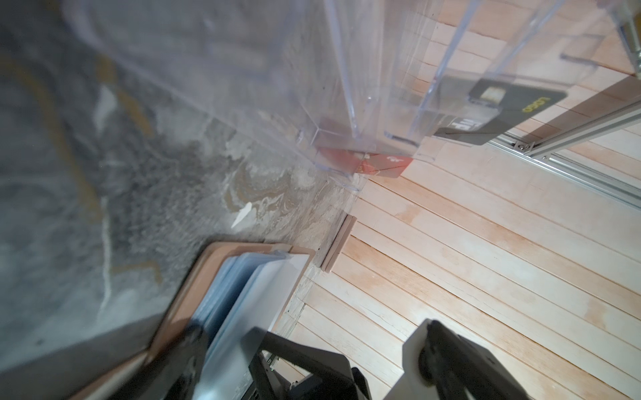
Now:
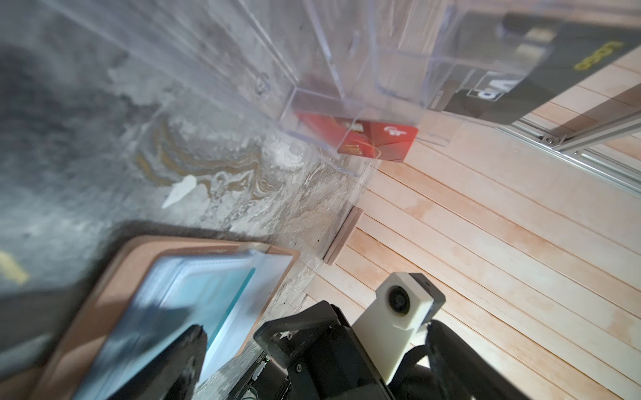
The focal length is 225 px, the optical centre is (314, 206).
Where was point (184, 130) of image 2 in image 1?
[252, 171]
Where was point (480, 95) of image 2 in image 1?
[457, 127]
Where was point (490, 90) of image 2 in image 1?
[464, 123]
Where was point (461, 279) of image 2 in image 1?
[451, 279]
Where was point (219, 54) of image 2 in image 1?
[278, 118]
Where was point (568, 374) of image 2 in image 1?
[553, 362]
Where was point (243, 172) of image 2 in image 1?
[278, 195]
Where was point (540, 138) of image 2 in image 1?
[512, 145]
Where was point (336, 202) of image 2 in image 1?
[335, 212]
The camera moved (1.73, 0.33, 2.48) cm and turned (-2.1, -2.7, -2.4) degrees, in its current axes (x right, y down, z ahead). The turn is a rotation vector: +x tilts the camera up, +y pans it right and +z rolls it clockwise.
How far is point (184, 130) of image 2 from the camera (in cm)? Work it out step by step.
In image 1: (252, 171)
Lens distortion: small
Without the rotation = (252, 171) rotated by (2.1, 2.7, 2.4) degrees = (265, 161)
Shift in x = 265 − 184 = 81 px
Pixels from centre = 265 − 314 = -49 px
Depth = (focal length × move right − pixels from centre × move ahead) / shift = (225 × 1.73 − (-49) × 2.48) / 81 = (389.25 − (-121.52)) / 81 = 510.77 / 81 = 6.3 cm
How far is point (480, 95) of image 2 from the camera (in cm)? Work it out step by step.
In image 1: (457, 127)
Lens distortion: small, but non-square pixels can throw off triangulation
Depth ≈ 12.5 cm
